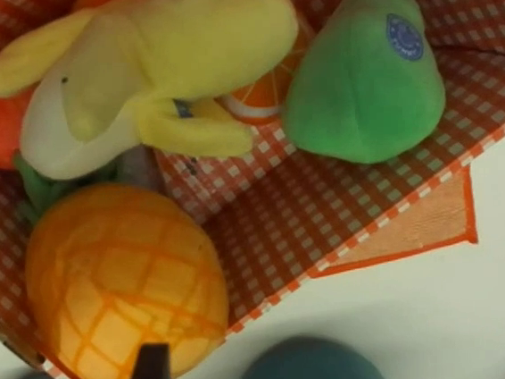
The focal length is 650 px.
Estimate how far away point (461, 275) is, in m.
0.41
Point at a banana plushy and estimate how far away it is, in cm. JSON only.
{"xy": [130, 63], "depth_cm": 23.5}
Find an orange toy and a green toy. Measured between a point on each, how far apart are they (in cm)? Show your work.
Orange toy: pixel (127, 290), depth ≈ 24.7 cm
Green toy: pixel (365, 104), depth ≈ 26.4 cm
Difference in the image plane ≈ 12.0 cm
Depth difference = 26.4 - 24.7 = 1.7 cm
Distance = √(difference in the image plane² + depth difference²) = √(12.0² + 1.7²) = 12.1 cm
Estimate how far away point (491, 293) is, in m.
0.41
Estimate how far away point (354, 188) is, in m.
0.30
